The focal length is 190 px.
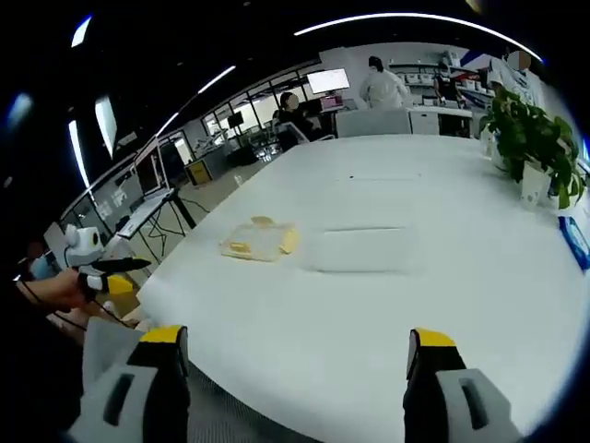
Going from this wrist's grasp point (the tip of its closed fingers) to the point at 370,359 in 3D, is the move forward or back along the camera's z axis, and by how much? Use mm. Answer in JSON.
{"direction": "forward", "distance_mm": 55}

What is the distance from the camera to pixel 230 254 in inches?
17.03

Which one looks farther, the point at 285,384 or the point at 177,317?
the point at 177,317

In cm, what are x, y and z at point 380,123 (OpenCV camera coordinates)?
(47.3, -64.6, 89.1)

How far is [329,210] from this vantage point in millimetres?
449

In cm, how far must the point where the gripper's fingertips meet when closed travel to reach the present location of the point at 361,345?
12.4

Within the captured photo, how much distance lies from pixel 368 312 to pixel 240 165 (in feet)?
17.814

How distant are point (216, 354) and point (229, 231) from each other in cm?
35.6

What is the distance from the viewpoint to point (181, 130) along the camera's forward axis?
481.1cm

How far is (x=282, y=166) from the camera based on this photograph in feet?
2.854

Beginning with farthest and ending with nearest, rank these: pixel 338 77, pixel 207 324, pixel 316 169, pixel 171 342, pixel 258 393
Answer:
pixel 338 77
pixel 316 169
pixel 207 324
pixel 258 393
pixel 171 342

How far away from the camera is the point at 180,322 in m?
0.309

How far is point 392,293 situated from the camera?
0.240 m

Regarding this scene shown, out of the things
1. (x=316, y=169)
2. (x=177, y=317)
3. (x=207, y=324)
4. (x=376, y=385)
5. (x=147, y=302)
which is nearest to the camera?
(x=376, y=385)

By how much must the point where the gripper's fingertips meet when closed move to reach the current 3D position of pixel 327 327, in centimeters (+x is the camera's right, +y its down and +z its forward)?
(3.0, 6.3, 10.8)

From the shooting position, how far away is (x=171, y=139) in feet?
15.611

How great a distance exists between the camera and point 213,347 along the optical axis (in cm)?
25.2

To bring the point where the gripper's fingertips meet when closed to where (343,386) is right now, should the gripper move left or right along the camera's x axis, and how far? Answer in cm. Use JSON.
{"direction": "right", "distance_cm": 4.1}

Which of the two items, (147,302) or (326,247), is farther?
(147,302)

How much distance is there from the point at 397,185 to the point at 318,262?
12.42 inches

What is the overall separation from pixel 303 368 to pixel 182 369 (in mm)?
177

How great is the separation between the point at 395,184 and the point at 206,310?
53.5 cm

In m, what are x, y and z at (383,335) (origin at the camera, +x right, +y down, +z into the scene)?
(0.106, 0.121, 0.200)

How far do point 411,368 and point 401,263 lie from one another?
23.8cm

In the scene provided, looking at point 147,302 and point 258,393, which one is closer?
point 258,393

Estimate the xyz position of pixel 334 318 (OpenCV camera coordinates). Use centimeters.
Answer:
(5.0, 11.0, 24.2)

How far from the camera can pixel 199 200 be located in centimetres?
362.1
